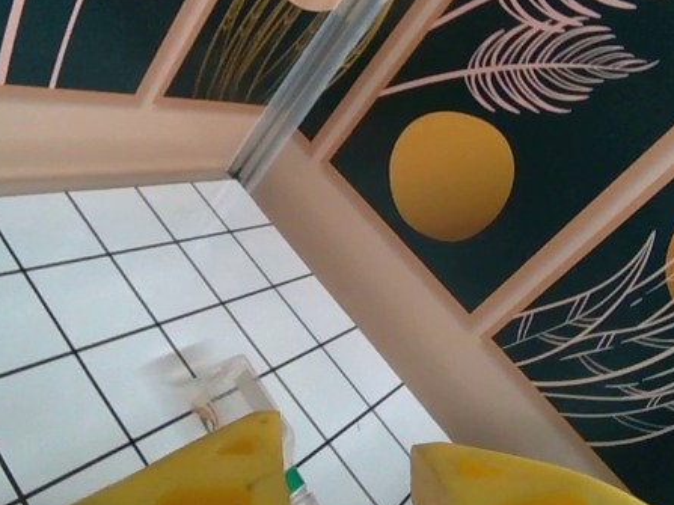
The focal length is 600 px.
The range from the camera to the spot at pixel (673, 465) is seven hundred twenty-one millimetres.
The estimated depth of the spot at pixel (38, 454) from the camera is four hundred sixty millimetres.
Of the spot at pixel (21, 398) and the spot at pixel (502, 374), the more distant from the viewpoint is the spot at pixel (502, 374).
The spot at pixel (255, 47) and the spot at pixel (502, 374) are five hundred forty-seven millimetres apart.
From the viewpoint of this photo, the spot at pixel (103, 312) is five hundred ninety-one millimetres away.
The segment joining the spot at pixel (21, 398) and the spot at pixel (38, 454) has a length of fifty millimetres.
